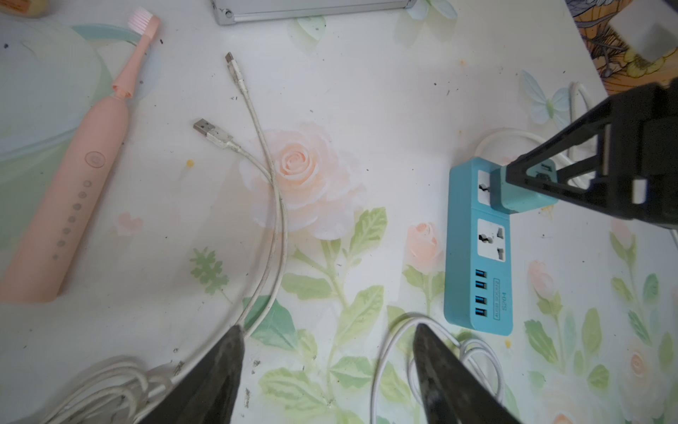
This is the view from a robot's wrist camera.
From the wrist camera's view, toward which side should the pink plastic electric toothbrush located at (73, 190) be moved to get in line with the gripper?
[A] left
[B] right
B
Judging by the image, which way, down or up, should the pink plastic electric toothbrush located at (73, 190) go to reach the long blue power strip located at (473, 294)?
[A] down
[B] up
A
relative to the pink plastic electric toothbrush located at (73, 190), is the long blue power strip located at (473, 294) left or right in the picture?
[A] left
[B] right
B
